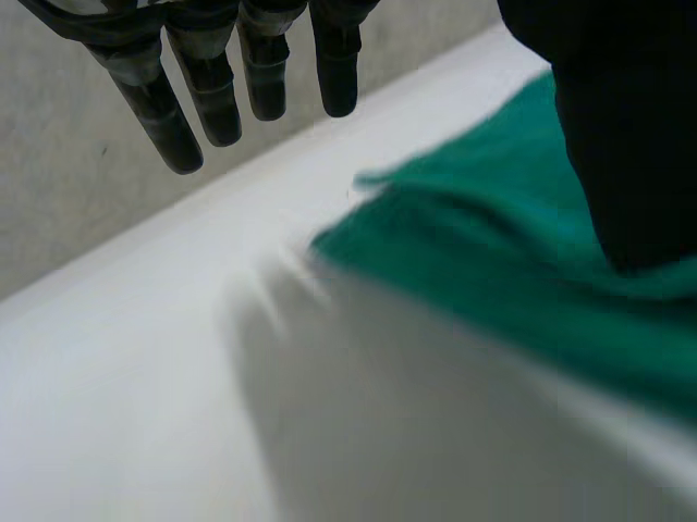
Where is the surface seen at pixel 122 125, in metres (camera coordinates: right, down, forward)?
(-0.290, -0.178, 0.541)

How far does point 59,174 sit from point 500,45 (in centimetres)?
62.3

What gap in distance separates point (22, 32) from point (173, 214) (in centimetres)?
25.4

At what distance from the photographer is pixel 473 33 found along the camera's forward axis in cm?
69.4

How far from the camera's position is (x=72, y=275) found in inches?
19.06

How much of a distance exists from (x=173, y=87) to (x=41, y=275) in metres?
0.30

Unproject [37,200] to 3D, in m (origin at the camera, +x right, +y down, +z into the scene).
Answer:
(-0.390, -0.080, 0.529)

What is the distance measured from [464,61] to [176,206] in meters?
0.45

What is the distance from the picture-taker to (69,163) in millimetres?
531

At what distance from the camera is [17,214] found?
1.723ft

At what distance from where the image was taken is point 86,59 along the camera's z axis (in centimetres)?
50.6

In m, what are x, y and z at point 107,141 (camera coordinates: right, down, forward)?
(-0.308, -0.157, 0.540)

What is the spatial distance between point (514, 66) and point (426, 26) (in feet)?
0.69

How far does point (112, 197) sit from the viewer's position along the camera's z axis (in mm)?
561

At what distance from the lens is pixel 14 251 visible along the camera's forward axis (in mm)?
536

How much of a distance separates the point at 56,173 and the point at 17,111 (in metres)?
0.08

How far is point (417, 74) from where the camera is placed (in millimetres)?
646

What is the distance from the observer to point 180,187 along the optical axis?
59.0 cm
